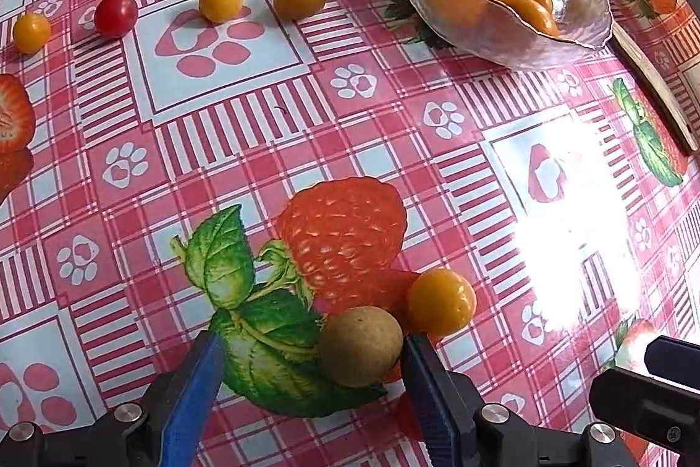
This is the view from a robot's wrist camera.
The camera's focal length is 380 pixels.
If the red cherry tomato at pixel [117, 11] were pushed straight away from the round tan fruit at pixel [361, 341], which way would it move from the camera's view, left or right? left
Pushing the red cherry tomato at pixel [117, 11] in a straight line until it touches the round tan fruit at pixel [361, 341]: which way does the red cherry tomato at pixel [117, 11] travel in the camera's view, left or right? right
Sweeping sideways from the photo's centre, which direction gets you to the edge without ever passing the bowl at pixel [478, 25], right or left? left
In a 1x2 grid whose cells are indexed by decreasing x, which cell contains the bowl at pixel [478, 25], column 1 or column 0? column 0
